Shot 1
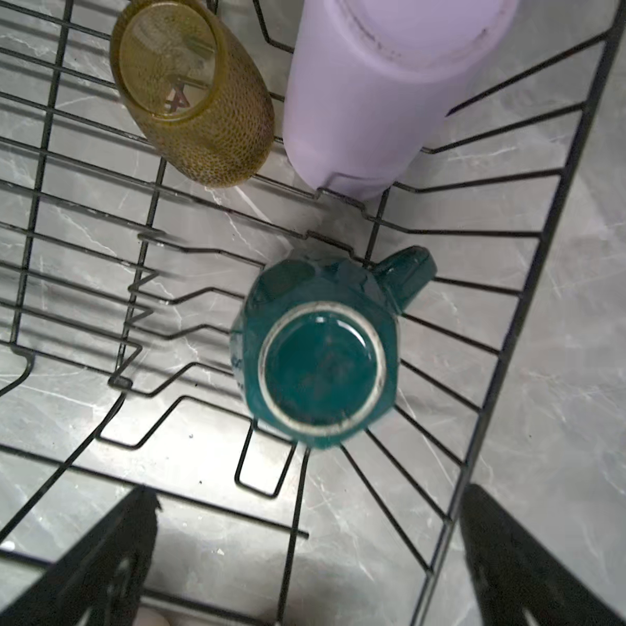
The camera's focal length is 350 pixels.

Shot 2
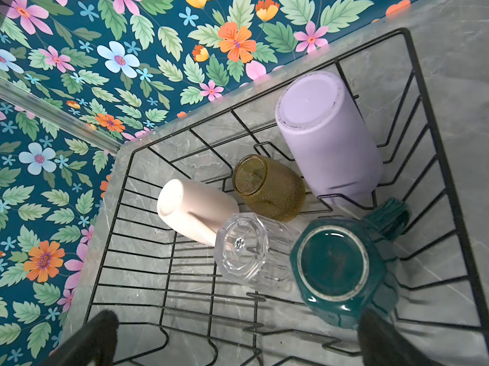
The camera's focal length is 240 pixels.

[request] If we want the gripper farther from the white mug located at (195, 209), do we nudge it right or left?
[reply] Right
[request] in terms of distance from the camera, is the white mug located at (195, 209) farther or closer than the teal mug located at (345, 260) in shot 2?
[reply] Farther
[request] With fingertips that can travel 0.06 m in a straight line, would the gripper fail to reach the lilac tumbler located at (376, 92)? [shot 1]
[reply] Yes
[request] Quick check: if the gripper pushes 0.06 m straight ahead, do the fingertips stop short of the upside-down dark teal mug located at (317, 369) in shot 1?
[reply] No
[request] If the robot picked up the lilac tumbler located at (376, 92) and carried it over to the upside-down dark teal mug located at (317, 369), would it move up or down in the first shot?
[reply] Down
